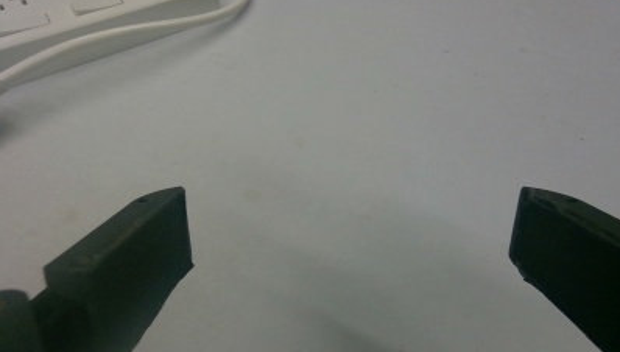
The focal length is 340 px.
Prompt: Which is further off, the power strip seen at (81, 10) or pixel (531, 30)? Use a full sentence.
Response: As for the power strip seen at (81, 10) and pixel (531, 30), the farther away is pixel (531, 30).

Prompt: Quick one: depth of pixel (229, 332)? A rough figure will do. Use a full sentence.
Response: Pixel (229, 332) lies at roughly 14 centimetres from the camera.

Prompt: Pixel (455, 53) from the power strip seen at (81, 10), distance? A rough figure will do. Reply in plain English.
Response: Straight-line distance, pixel (455, 53) to the power strip seen at (81, 10): 25 centimetres.

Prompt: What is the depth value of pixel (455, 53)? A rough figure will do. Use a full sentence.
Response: Along the camera's viewing axis, pixel (455, 53) is 24 centimetres out.

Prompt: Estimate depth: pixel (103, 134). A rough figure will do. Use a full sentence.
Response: Pixel (103, 134) is at a depth of 19 centimetres.

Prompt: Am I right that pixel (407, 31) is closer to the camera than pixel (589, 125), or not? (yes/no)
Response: no

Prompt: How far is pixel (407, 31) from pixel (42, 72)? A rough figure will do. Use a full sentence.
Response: The actual distance between pixel (407, 31) and pixel (42, 72) is close to 25 centimetres.

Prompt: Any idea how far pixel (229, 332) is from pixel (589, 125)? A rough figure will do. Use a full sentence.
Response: Measured in 3D, the distance from pixel (229, 332) to pixel (589, 125) is 24 centimetres.

